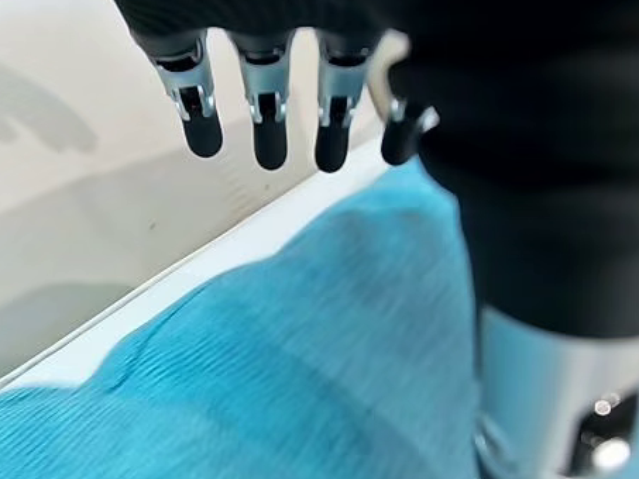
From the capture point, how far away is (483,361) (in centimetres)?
8.1

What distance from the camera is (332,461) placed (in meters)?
0.148

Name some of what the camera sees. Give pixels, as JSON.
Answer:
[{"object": "cushion", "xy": [299, 405]}]

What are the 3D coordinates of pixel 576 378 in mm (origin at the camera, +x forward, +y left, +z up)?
(67, -40, -21)

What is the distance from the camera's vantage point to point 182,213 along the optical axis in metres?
0.277

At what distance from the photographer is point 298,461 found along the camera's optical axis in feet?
0.479

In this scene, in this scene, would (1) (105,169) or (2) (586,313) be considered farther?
(1) (105,169)

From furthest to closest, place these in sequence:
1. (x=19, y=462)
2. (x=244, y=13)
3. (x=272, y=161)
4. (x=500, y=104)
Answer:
(x=272, y=161) > (x=19, y=462) > (x=244, y=13) > (x=500, y=104)

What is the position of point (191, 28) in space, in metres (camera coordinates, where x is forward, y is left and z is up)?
(0.099, 0.028, 0.047)

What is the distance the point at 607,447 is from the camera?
0.073 meters

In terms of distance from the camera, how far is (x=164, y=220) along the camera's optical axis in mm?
271

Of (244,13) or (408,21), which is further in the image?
(244,13)

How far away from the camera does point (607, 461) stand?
75 mm

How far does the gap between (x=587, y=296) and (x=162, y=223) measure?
0.814 feet

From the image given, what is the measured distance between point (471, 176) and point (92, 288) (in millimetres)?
236

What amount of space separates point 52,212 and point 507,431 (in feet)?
0.793

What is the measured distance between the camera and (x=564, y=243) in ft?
0.187

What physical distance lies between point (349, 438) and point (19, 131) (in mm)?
222
